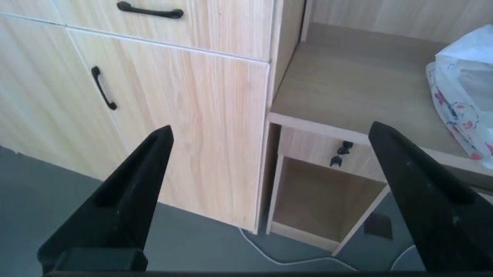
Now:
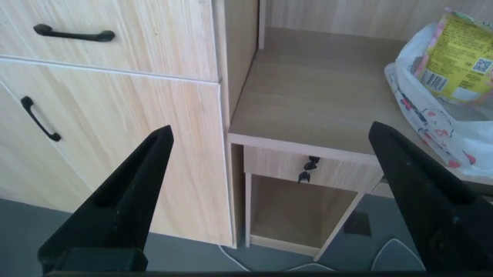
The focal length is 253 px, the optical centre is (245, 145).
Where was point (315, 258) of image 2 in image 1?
[333, 253]
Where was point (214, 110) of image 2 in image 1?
[260, 89]
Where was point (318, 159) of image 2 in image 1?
[352, 145]
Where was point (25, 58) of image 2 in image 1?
[103, 31]
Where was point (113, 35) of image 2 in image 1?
[182, 13]
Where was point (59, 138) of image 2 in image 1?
[115, 107]
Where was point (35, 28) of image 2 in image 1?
[118, 4]
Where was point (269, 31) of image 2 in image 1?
[312, 25]
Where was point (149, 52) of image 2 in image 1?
[211, 30]
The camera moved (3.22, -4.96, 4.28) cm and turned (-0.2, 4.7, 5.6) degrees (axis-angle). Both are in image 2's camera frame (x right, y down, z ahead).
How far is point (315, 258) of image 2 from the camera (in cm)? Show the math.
In image 1: (333, 253)
Lens distortion: small
With the camera's turn undone = (333, 253) rotated by (0.2, -4.7, -5.6) degrees = (320, 241)
Shift in y = 241 - 258 = -17 px
Pixels from centre = 241 - 145 = 96 px
Depth = (focal length × move down - pixels from centre × move ahead) / shift = (253 × (-4.96) - 96 × 4.28) / (-17) = (-1254.88 - 410.88) / (-17) = -1665.76 / (-17) = 98.0 cm
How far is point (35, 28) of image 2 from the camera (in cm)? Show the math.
In image 1: (118, 4)
Lens distortion: small
With the camera's turn undone = (118, 4) rotated by (0.2, -4.7, -5.6) degrees = (76, 11)
Shift in x = 76 - 35 = 41 px
Pixels from centre = 76 - 245 = -169 px
Depth = (focal length × move right - pixels from centre × move ahead) / shift = (253 × 3.22 - (-169) × 4.28) / 41 = (814.66 - (-723.32)) / 41 = 1537.98 / 41 = 37.5 cm
